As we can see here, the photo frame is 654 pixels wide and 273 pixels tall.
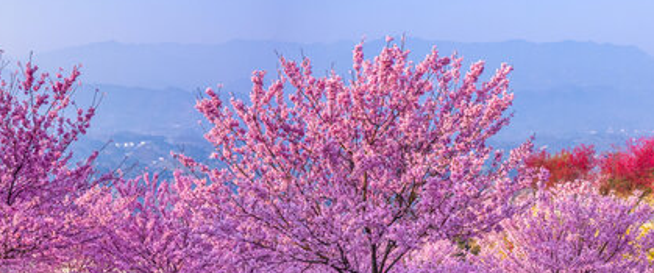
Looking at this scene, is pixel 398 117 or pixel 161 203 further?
pixel 161 203

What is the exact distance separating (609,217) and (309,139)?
5777 mm

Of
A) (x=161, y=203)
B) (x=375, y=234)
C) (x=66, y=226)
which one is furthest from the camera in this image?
(x=161, y=203)

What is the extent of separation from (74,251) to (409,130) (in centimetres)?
608

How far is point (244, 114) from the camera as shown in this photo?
31.6ft

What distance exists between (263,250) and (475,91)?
343 cm

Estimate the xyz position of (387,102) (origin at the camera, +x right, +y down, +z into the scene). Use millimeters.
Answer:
(758, -435, 9654)

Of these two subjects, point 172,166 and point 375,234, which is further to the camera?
point 172,166

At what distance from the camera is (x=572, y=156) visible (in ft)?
93.6

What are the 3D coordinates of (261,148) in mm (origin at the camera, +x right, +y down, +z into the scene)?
(-858, 162, 9680)

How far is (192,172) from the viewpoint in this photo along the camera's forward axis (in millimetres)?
10525

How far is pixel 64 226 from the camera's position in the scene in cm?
1128

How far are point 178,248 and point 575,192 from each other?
7.08 meters

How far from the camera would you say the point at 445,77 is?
986 centimetres

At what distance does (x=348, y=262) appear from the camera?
1006cm

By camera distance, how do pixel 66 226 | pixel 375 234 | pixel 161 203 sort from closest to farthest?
pixel 375 234 → pixel 66 226 → pixel 161 203

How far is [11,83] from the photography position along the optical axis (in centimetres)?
1154

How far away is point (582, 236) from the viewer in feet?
42.1

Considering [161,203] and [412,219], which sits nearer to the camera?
[412,219]

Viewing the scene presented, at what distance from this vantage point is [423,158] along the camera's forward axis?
9.42m

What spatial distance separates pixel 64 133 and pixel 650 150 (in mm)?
20223

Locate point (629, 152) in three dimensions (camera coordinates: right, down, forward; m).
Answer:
(11.00, 0.58, 28.52)

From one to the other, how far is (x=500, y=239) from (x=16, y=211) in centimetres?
927
